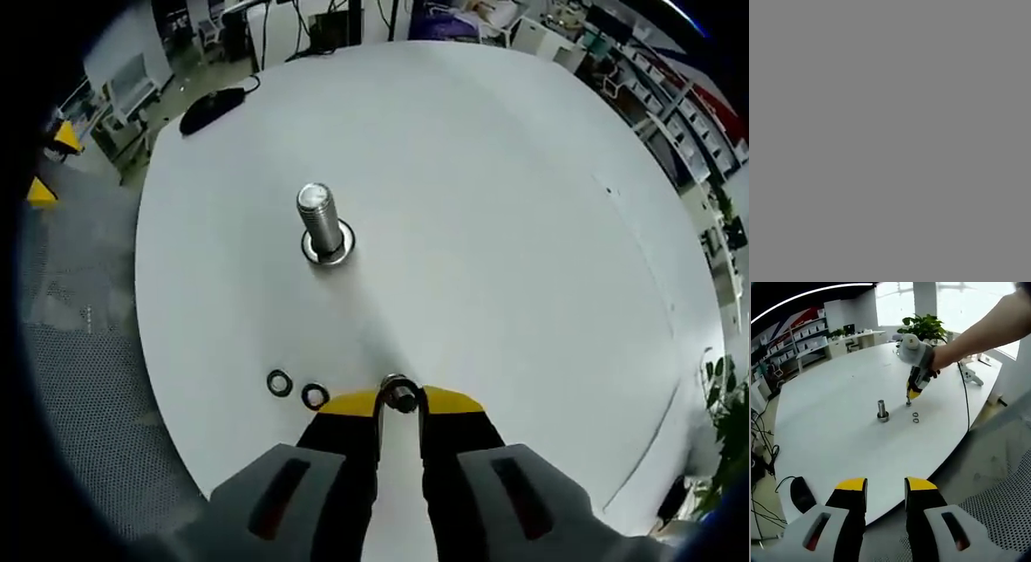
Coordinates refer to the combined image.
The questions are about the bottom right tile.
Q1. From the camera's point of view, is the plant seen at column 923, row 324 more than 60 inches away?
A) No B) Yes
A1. A

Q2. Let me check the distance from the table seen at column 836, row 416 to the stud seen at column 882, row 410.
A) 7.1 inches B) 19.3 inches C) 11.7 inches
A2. A

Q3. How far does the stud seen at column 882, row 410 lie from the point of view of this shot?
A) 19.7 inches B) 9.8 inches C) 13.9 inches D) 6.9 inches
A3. C

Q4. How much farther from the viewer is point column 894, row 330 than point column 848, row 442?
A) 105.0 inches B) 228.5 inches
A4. A

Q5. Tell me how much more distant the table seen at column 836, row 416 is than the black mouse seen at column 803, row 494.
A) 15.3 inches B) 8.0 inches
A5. B

